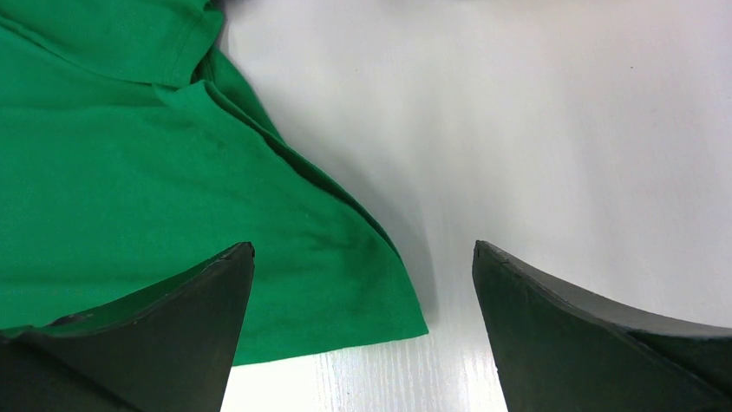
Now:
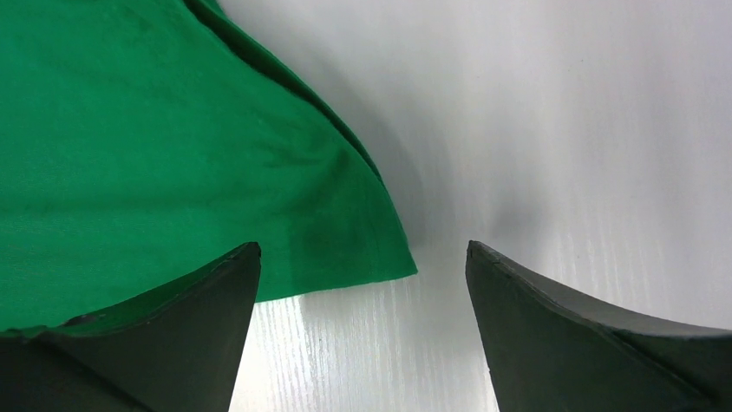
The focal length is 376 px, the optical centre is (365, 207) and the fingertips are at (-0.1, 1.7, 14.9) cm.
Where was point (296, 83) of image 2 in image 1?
[337, 191]
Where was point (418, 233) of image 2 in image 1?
[430, 302]
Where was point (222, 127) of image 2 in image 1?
[277, 219]
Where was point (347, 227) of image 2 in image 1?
[373, 296]
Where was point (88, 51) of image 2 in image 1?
[177, 162]
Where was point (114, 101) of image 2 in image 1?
[194, 199]
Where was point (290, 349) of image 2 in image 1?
[323, 402]
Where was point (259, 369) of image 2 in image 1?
out of view
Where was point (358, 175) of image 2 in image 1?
[383, 256]
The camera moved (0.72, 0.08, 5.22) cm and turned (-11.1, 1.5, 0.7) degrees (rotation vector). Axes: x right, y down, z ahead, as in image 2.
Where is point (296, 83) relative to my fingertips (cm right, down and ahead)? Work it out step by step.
Match in image 1: (337, 191)
Lens distortion: small
Corrected for the turn = (337, 191) rotated by (11.1, -1.5, -0.7) degrees = (325, 117)
Parallax in y = 117 - 83 = 34 px
Pixels from centre = 117 - 207 = -90 px
Depth = (focal length * move down - pixels from centre * move ahead) / parallax = (376 * 0.08 - (-90) * 5.22) / 34 = (30.08 - (-469.8)) / 34 = 499.88 / 34 = 14.7 cm
Right of the camera = (x - centre x) * depth / focal length = (296 - 365) * 14.7 / 376 = -2.7 cm
Down from the camera = (y - centre y) * depth / focal length = (83 - 207) * 14.7 / 376 = -4.8 cm
Offset = (right, down, depth) - fingertips = (-2.7, -4.8, 14.7) - (-0.1, 1.7, 14.9) = (-2.6, -6.5, -0.2) cm
Between the fingers? no
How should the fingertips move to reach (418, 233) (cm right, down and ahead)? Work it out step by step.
Match in image 1: (430, 302)
Lens distortion: small
Corrected for the turn = (430, 302) rotated by (11.1, -1.5, -0.7) degrees = (419, 226)
Parallax in y = 226 - 233 = -7 px, too small to triangulate
Depth: about 16.5 cm
Right of the camera = (x - centre x) * depth / focal length = (418 - 365) * 16.5 / 376 = 2.3 cm
Down from the camera = (y - centre y) * depth / focal length = (233 - 207) * 16.5 / 376 = 1.1 cm
Offset = (right, down, depth) - fingertips = (2.3, 1.1, 16.5) - (-0.1, 1.7, 14.9) = (2.4, -0.6, 1.6) cm
Between the fingers? maybe
